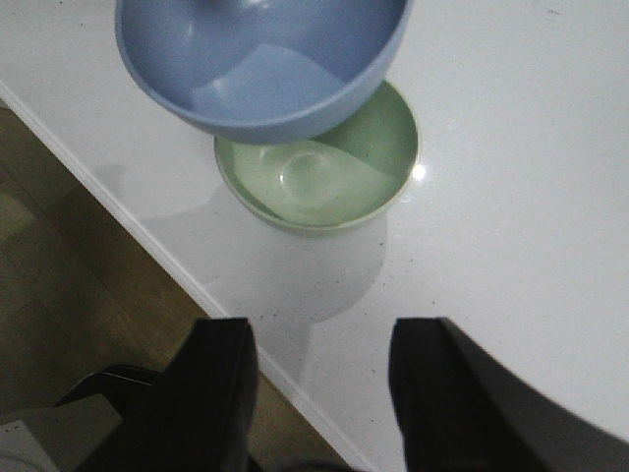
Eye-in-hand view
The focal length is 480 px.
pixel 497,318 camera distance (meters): 0.327
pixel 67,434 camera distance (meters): 0.701
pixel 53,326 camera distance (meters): 1.084
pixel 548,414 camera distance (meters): 0.075
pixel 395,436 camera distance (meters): 0.297
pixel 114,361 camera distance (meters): 1.053
